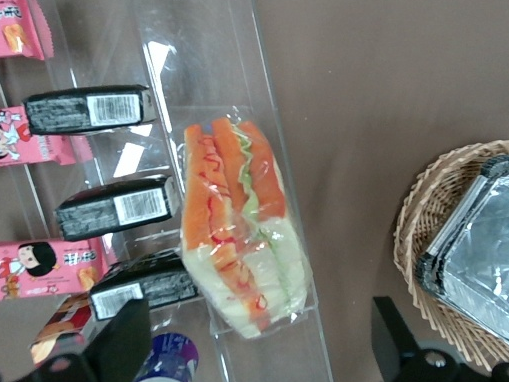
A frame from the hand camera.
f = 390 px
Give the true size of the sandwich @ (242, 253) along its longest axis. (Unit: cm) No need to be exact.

13 cm.

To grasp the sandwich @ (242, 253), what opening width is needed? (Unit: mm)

47 mm.

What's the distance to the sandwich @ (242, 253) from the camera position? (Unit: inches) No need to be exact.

7 in.

